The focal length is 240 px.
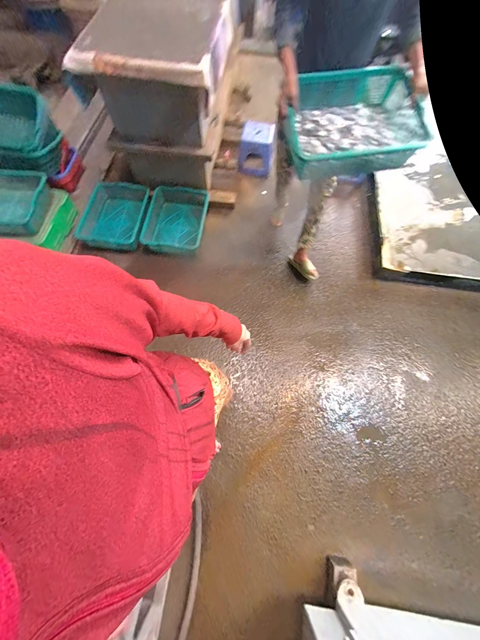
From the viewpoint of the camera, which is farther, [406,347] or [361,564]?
[406,347]

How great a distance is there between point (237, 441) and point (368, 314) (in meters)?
1.074

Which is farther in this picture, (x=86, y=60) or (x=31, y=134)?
(x=31, y=134)

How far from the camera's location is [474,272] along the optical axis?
1.485 meters

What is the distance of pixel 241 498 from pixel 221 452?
215 mm

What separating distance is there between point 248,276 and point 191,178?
0.764 m

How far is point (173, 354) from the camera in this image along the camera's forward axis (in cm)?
47.8

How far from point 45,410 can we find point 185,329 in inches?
12.75

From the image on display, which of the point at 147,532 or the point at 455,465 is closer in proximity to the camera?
the point at 147,532

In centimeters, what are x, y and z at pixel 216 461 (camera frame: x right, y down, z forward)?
(-11.9, 71.2, 121.6)

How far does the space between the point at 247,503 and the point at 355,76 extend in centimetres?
184.9

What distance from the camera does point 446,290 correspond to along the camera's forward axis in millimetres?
1564

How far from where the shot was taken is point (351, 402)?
130.0 cm

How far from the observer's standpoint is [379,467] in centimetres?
121.4

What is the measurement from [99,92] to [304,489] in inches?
89.87

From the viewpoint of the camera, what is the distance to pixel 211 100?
1.186 meters

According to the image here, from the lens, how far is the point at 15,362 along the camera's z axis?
0.088 m

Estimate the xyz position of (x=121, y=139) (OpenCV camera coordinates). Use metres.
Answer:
(-0.737, -1.121, 1.505)

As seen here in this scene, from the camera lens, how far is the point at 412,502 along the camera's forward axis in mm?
1171

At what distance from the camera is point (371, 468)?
47.92 inches

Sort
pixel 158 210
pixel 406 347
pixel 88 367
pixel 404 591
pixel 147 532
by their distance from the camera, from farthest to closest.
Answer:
pixel 158 210, pixel 406 347, pixel 404 591, pixel 147 532, pixel 88 367

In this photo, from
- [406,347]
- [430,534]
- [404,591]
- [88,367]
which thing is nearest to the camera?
[88,367]

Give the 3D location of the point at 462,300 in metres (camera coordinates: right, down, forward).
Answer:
(1.404, -0.124, 1.528)
